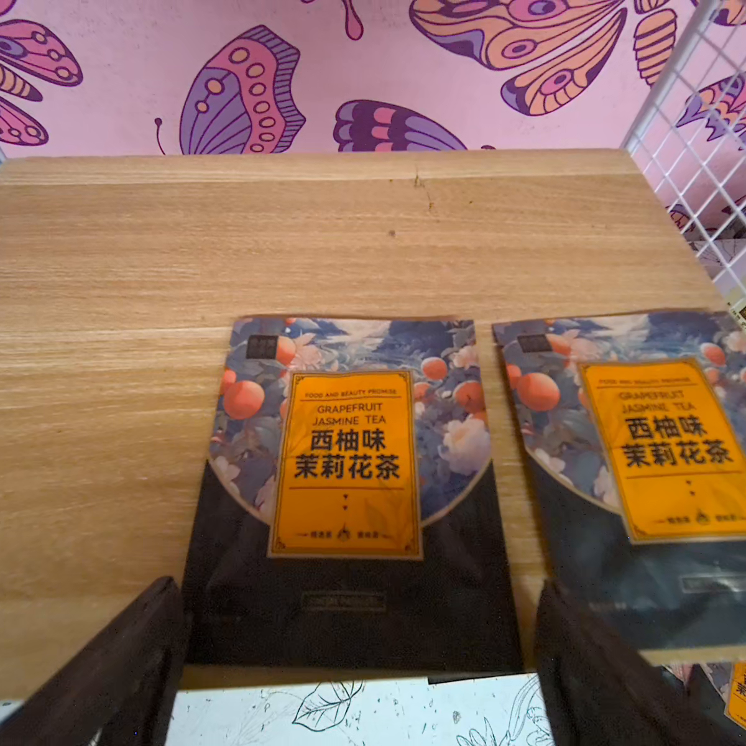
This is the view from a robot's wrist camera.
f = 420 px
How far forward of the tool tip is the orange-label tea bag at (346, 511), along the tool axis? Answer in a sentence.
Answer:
Only counting the approach direction, the orange-label tea bag at (346, 511) is forward of the fingertip plane by 1.9 centimeters.
